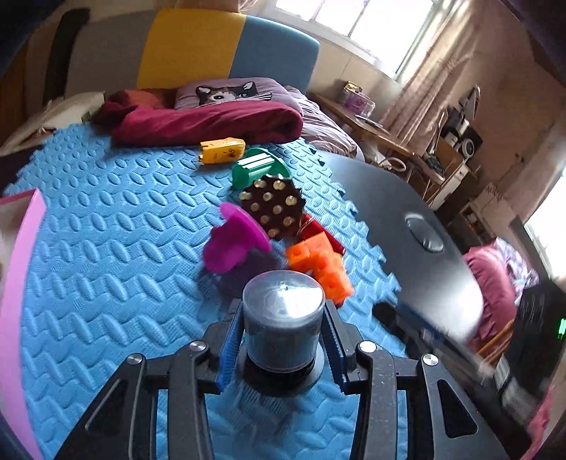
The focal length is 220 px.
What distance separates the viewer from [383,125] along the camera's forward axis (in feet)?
4.347

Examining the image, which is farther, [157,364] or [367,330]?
[367,330]

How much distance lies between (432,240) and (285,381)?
1.750 ft

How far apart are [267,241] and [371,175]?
48.2 cm

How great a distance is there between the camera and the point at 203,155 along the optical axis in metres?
0.246

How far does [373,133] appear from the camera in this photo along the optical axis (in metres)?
0.851

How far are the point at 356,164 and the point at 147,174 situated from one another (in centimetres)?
50.2

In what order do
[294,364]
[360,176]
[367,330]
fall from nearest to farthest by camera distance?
[294,364], [367,330], [360,176]

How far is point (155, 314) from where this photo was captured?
0.444ft

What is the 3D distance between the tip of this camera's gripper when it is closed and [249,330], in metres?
0.028

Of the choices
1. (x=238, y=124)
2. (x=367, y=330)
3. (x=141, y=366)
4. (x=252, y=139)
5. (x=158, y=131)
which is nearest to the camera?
(x=141, y=366)

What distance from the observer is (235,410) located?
0.115 m

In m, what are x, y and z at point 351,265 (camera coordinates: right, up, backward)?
(0.082, -0.021, -0.243)

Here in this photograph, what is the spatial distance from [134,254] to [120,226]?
3.7cm

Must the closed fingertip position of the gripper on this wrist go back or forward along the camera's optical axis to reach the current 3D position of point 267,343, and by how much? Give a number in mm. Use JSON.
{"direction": "back", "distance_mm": 25}

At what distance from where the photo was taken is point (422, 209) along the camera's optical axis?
0.559 m

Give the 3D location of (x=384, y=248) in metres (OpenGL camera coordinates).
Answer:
(0.172, -0.002, -0.332)

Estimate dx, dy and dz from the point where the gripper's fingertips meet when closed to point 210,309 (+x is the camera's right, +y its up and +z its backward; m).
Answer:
(-0.053, -0.012, -0.025)

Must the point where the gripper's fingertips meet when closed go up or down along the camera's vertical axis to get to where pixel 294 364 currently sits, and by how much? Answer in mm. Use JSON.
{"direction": "down", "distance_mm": 31}

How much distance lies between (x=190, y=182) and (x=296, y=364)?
0.717ft

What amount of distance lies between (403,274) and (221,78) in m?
0.904

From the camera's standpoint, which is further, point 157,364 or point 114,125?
point 114,125

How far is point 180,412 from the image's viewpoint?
0.147ft

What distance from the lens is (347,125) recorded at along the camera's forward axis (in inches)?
34.81

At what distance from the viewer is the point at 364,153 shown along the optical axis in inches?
39.72

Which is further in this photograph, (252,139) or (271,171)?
(252,139)

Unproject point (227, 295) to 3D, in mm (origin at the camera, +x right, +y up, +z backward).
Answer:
(-43, -39, -168)
